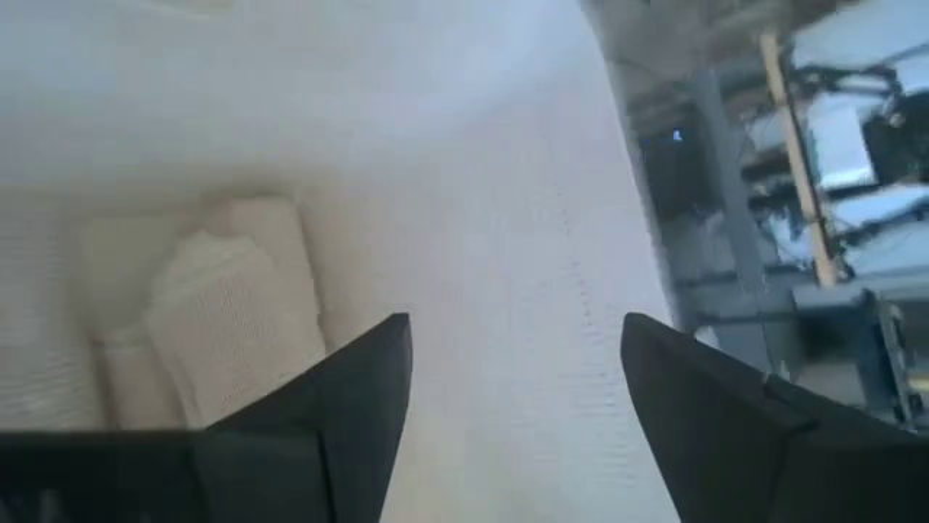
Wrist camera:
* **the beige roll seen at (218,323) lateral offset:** Left by 13 cm
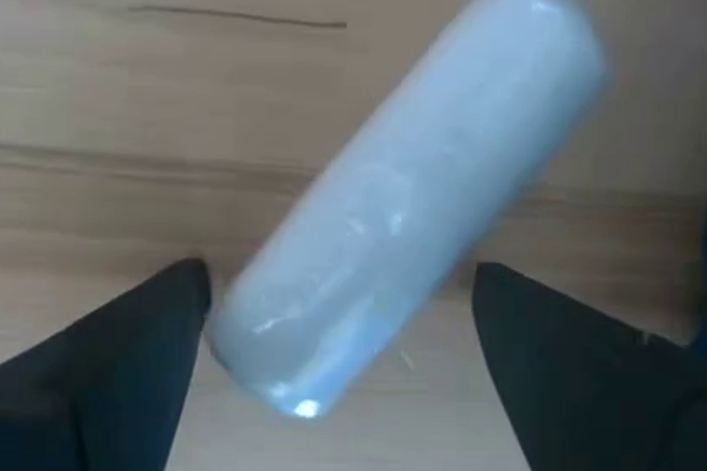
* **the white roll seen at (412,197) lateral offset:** Right by 1 cm
